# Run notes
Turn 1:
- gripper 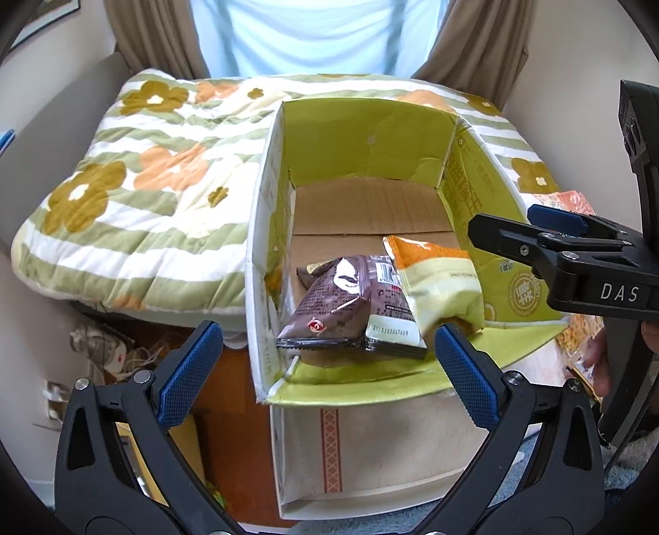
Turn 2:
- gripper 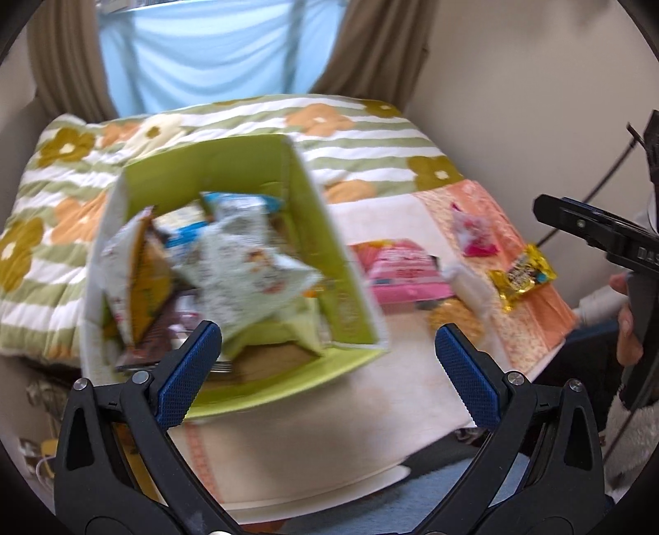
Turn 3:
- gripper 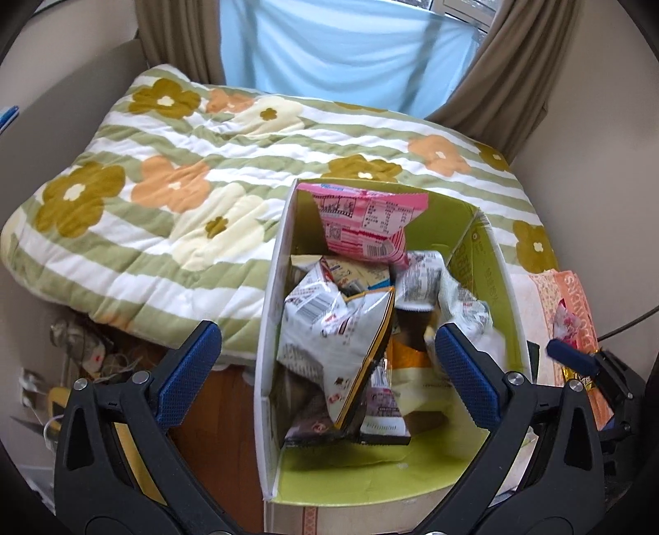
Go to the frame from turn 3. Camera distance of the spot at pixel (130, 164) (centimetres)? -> Approximately 53 cm.
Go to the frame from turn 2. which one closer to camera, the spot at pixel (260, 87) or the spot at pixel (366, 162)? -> The spot at pixel (366, 162).
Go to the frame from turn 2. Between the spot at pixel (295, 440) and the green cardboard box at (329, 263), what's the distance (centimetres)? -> Approximately 20 cm.
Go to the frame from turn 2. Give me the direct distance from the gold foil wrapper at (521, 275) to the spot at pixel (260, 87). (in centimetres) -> Approximately 150 cm.
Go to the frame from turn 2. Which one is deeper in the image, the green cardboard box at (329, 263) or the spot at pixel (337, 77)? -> The spot at pixel (337, 77).
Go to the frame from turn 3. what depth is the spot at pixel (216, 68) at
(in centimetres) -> Approximately 95 cm.
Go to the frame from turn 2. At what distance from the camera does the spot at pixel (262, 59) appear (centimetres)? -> Approximately 106 cm.
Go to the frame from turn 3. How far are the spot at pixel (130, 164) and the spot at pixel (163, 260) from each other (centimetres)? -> Approximately 33 cm.
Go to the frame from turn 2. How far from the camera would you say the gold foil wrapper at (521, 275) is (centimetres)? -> Approximately 35 cm.
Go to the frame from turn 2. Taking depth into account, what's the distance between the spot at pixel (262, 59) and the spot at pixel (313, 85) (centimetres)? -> Approximately 34 cm.
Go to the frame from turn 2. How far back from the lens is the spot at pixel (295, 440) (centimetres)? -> Approximately 22 cm.
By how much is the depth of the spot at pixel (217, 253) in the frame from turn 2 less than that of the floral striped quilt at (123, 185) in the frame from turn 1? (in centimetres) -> 32 cm.
